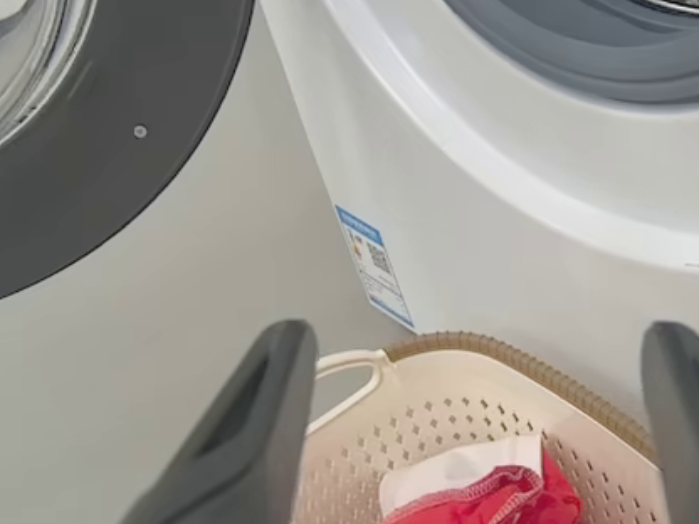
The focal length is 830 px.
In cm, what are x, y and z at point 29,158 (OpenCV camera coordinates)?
(-18.7, -6.0, 51.2)

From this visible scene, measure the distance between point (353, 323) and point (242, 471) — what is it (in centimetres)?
72.5

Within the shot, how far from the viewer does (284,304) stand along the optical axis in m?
0.85

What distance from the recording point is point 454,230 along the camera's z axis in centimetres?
54.7

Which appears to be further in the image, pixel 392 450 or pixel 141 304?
pixel 141 304

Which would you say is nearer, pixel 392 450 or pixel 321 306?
pixel 392 450

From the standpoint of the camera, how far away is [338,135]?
2.026 ft

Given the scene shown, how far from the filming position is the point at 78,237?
1.804 ft

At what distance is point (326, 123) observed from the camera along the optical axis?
623mm

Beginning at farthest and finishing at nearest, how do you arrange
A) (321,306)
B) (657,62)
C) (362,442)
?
(321,306)
(362,442)
(657,62)

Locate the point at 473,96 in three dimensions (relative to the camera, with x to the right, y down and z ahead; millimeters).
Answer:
(72, -96, 478)

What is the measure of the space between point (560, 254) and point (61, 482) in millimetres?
501

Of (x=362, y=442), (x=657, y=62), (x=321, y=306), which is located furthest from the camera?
(x=321, y=306)

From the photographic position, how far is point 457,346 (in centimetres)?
51.9

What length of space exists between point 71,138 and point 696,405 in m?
0.48

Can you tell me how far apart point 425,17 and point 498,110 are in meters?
0.07

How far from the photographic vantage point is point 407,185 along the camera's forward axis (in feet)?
1.87

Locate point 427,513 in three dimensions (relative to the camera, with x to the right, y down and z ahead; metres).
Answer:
(0.042, 0.137, 0.445)

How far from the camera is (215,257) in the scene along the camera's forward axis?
3.165ft

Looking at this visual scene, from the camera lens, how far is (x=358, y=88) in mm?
550

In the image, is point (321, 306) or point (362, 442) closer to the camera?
point (362, 442)

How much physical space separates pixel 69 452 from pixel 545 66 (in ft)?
1.86

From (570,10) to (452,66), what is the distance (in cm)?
8.1
